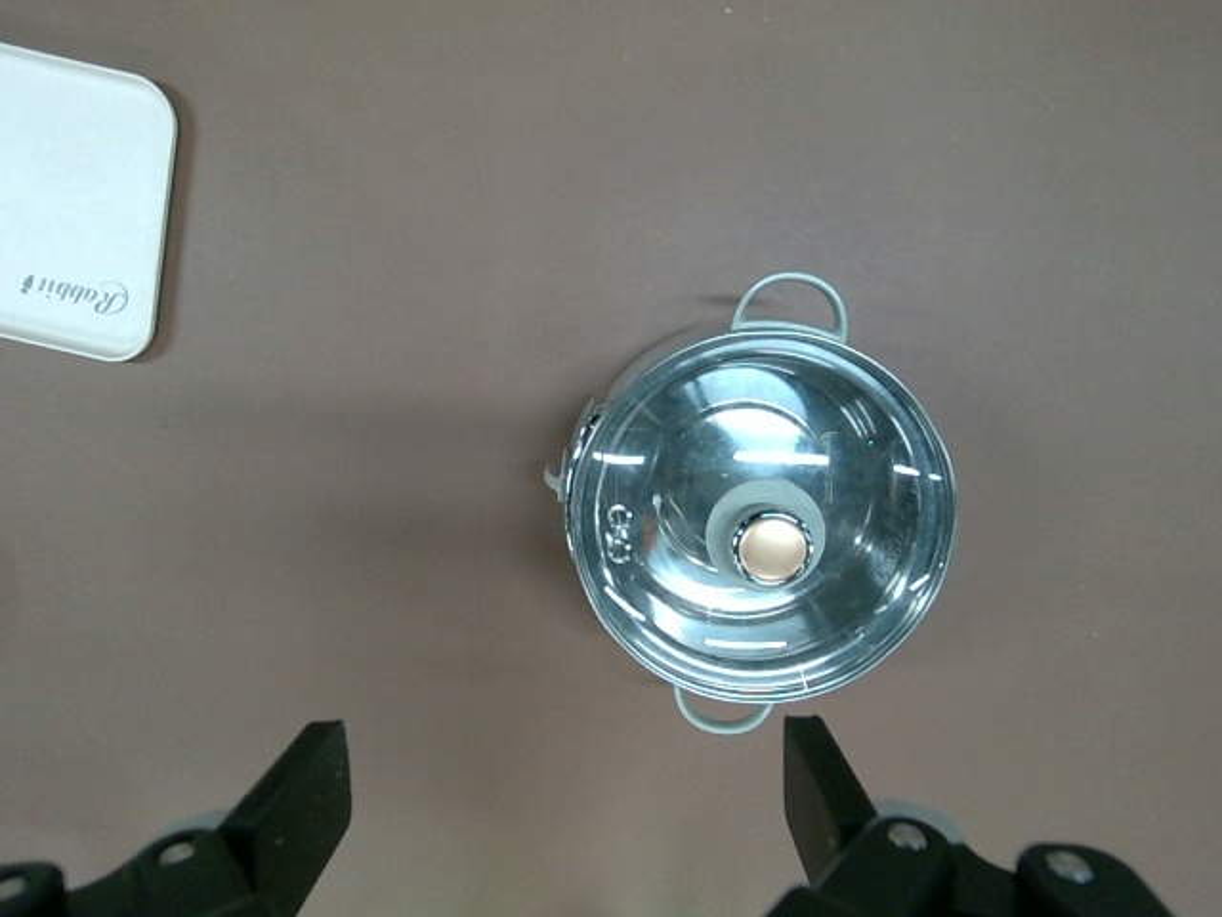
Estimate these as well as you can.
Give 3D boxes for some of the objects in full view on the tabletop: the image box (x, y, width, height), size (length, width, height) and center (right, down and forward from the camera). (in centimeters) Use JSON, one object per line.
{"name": "pot with glass lid", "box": [548, 273, 407, 461], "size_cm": [31.6, 24.2, 18.2], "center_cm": [11.0, 6.0, 50.8]}

